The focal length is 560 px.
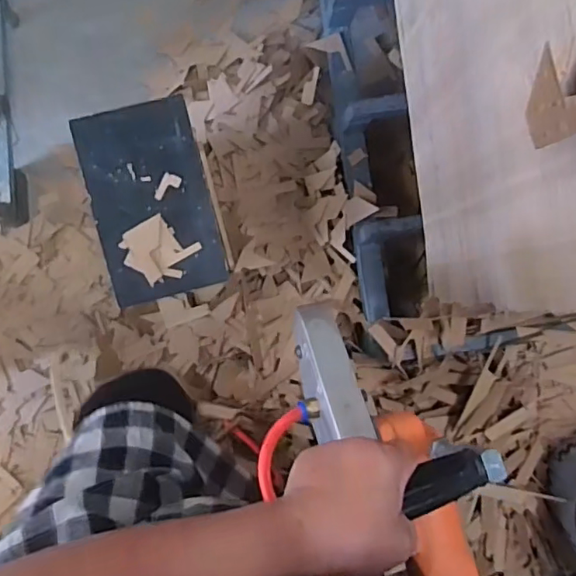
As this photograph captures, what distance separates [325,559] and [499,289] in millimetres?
513

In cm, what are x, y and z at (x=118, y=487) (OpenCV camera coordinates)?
(-16.3, 19.1, 53.3)

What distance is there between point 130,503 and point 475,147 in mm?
614

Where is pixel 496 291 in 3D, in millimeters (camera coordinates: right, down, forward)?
(274, 3, 744)

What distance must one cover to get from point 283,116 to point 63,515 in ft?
3.235

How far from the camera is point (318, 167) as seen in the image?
4.021ft

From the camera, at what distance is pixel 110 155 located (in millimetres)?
967

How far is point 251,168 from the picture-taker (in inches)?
48.12

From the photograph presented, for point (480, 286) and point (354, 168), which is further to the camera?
point (354, 168)

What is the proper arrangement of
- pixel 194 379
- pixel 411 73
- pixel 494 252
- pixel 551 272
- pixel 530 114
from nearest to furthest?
pixel 530 114 < pixel 551 272 < pixel 494 252 < pixel 411 73 < pixel 194 379

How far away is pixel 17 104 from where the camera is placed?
3.972 feet

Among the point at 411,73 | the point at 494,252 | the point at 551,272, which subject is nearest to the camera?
the point at 551,272

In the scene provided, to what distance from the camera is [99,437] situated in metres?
0.584

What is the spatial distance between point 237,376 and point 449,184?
0.581m

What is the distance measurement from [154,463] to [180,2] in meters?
1.094

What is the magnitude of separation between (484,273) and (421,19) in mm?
444

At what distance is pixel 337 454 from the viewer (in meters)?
0.355

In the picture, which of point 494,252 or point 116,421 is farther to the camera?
point 494,252

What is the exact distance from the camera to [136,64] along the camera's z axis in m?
1.264

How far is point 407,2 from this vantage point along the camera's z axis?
0.972 meters

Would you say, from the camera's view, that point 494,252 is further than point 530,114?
Yes

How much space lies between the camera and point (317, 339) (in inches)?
19.32

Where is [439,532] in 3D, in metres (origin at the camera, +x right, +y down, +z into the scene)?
(0.125, 0.201, 0.468)
